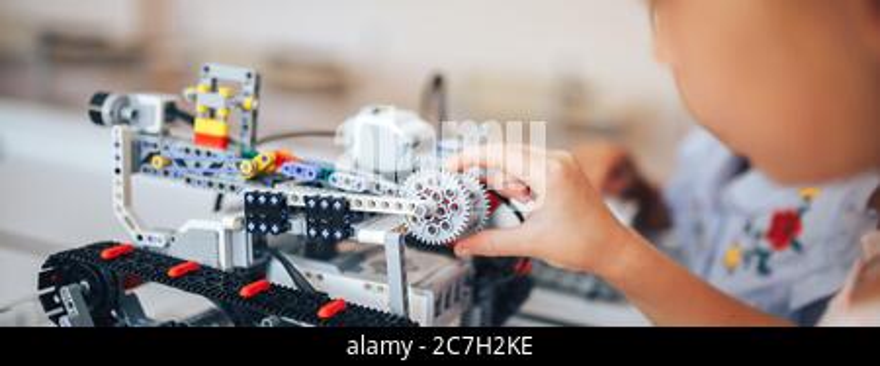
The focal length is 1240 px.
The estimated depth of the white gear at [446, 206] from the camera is 0.597 m.
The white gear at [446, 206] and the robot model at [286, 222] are 0.081 m apart.
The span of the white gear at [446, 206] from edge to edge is 0.041 m.
